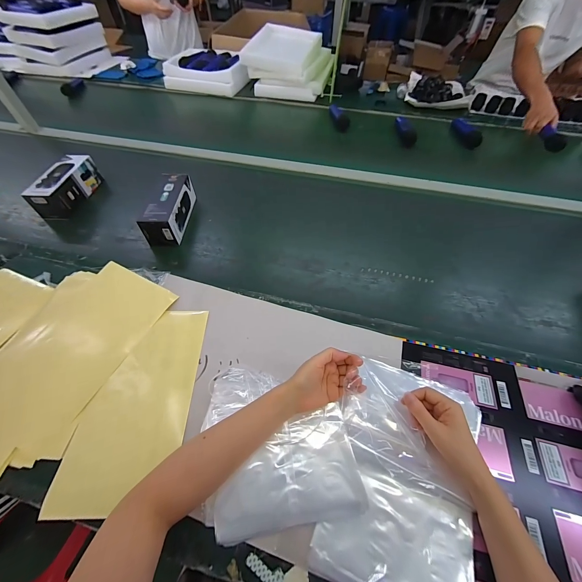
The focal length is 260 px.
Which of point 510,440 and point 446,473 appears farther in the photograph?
point 510,440

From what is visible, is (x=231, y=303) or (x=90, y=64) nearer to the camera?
(x=231, y=303)

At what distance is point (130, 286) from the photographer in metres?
0.582

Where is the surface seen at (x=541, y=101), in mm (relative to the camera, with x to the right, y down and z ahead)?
(873, -660, 905)

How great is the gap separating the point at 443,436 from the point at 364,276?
335 millimetres

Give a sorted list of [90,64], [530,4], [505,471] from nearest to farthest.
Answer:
[505,471], [530,4], [90,64]

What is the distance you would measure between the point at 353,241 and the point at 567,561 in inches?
31.96

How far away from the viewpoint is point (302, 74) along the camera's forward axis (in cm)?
114.9

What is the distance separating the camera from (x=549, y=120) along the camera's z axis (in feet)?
2.973

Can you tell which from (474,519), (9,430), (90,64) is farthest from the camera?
(90,64)

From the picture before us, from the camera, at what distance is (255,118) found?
1.324 m

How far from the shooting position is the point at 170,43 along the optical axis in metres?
1.541

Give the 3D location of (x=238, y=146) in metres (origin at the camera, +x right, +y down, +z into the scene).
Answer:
(-0.288, -0.791, 1.421)

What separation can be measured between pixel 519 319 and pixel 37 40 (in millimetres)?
2359

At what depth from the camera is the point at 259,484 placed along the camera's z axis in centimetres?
34.4

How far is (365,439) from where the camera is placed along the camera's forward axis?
1.273 feet

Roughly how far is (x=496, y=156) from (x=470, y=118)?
0.218 m

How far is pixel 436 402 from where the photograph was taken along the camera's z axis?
36.6cm

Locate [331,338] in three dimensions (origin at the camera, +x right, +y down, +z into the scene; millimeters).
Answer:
(81, 94, 515)

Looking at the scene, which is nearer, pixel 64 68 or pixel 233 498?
pixel 233 498

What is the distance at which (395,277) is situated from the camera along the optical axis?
0.585m

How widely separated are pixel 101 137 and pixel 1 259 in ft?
2.398

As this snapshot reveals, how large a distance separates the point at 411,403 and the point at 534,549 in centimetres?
17.8
